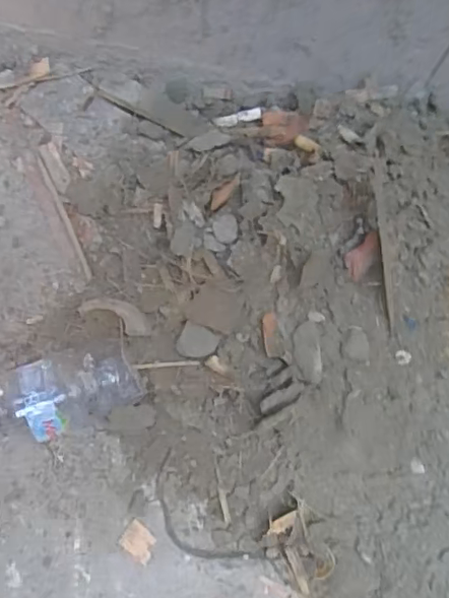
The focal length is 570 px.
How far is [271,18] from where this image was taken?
45.1 cm

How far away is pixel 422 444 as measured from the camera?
17.70 inches

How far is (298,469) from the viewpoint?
1.434ft

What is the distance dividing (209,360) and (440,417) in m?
0.18

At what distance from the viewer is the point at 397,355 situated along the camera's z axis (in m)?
0.43

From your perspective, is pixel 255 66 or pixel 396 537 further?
pixel 255 66

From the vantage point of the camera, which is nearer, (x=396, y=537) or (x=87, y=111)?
(x=396, y=537)

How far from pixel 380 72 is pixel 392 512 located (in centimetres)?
34.8

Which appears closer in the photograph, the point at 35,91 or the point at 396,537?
the point at 396,537

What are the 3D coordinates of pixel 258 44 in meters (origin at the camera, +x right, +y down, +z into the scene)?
(0.027, -0.213, 0.478)

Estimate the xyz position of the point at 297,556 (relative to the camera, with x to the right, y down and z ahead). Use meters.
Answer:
(0.054, 0.198, 0.452)

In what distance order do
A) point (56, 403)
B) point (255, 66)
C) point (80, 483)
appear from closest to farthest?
point (56, 403)
point (80, 483)
point (255, 66)

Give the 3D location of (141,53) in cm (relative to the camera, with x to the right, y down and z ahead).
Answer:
(-7.6, -22.4, 51.1)

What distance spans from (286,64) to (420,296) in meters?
0.23

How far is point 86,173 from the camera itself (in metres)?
0.51

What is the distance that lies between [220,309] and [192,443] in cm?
11.2

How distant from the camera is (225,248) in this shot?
469 millimetres

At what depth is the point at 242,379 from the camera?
44.9cm

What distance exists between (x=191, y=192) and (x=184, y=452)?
0.21m

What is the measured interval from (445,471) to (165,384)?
0.23 meters

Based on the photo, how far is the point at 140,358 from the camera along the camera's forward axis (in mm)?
458

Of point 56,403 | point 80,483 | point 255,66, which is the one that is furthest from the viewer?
point 255,66

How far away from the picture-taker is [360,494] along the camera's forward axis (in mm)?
433
